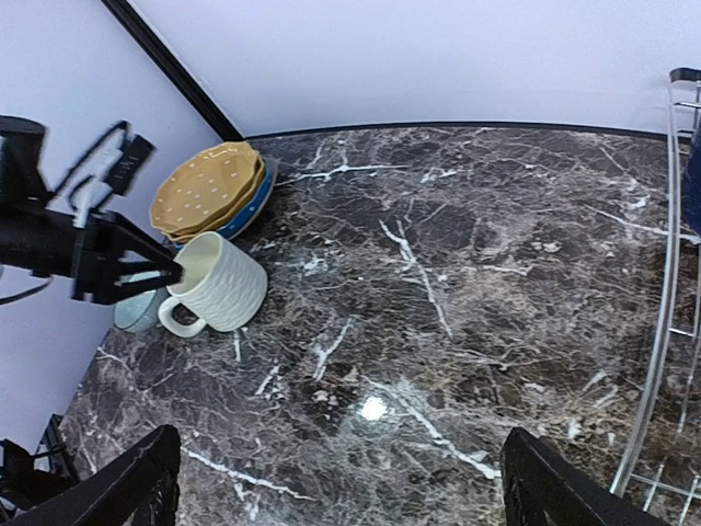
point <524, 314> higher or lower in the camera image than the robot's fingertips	higher
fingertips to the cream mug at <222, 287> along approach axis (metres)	0.28
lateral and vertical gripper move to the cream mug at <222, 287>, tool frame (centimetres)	13 to the left and 11 down
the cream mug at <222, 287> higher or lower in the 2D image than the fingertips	higher
